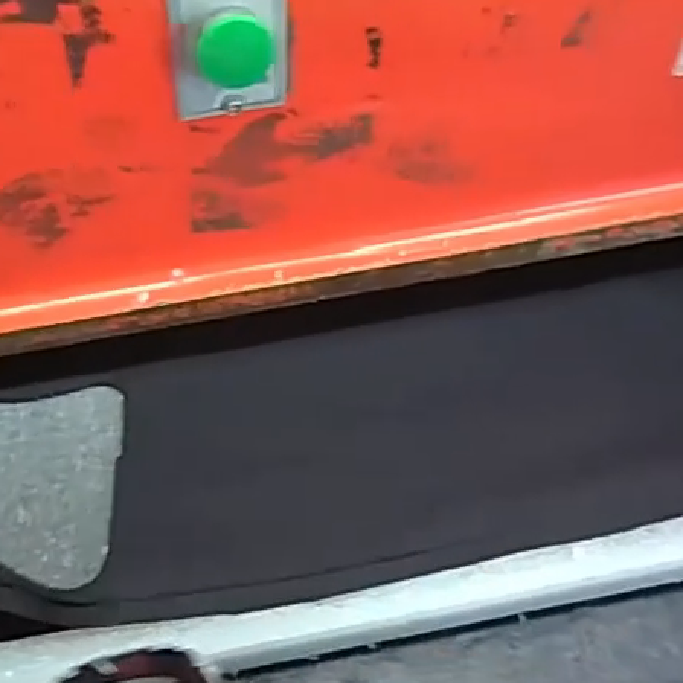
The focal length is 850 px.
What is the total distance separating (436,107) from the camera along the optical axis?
519 millimetres

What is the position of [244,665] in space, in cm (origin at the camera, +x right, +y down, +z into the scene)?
(-5.8, 18.5, 49.8)

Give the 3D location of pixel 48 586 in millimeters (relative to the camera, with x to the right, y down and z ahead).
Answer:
(-171, 142, 483)

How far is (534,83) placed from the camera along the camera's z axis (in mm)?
524

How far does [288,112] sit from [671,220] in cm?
29.6

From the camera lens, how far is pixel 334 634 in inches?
20.20

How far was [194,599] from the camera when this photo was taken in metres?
0.50

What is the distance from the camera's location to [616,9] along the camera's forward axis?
49.8 cm

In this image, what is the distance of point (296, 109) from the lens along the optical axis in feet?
1.59

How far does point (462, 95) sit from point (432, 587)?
0.29 metres

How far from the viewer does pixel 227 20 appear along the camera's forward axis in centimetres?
41.2

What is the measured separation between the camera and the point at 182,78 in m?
0.45

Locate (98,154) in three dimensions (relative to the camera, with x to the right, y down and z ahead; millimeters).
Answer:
(-142, -108, 475)

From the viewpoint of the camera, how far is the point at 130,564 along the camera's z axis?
1.671 ft
